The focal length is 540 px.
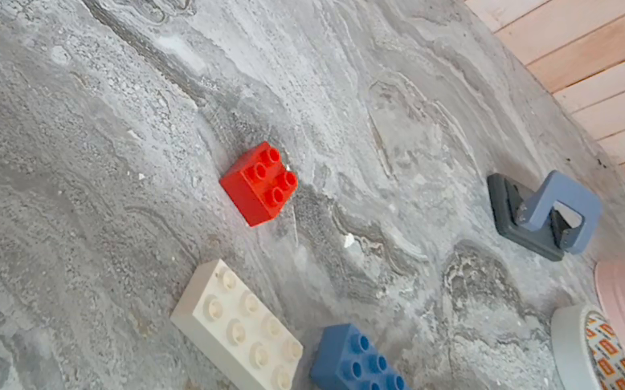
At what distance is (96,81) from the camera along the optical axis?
0.840ft

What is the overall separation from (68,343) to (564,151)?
64.9 centimetres

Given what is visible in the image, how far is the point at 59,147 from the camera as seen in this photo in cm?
23.2

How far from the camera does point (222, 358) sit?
0.260 meters

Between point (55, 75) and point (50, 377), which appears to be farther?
point (55, 75)

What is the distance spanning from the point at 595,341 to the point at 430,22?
0.302 m

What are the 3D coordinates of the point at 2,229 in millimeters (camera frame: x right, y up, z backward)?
(-128, -14, -203)

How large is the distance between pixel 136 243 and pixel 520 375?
1.136ft

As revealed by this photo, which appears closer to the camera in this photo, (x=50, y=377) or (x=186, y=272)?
(x=50, y=377)

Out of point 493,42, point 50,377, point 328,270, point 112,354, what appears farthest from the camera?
point 493,42

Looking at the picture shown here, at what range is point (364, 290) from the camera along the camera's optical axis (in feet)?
1.221

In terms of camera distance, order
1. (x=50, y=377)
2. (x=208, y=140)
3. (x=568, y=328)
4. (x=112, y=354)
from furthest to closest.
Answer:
(x=568, y=328), (x=208, y=140), (x=112, y=354), (x=50, y=377)

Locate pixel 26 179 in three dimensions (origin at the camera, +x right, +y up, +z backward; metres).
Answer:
(-0.126, 0.005, -0.216)

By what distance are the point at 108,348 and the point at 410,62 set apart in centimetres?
37.9

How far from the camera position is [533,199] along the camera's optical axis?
519 mm

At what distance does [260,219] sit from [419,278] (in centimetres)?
15.9

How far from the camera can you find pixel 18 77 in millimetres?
224

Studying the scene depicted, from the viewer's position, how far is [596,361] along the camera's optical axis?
53.7 centimetres

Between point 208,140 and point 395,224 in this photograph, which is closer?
point 208,140

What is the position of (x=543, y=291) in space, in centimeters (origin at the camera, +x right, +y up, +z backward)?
(19.5, -7.6, -56.3)

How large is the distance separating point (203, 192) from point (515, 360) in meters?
0.308

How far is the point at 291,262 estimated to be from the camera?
33.0 centimetres

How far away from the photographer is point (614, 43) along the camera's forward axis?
2.368ft
